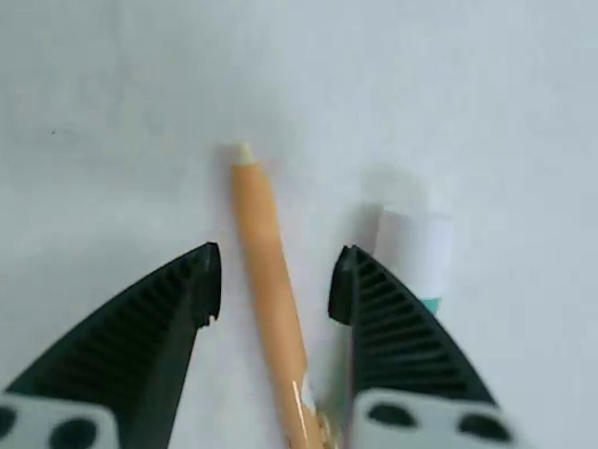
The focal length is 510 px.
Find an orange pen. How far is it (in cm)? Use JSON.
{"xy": [262, 233], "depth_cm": 15.6}
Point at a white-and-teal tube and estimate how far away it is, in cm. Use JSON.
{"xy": [415, 245], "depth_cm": 15.8}
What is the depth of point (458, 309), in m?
0.178
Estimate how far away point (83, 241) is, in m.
0.152
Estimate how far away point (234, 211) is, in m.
0.158
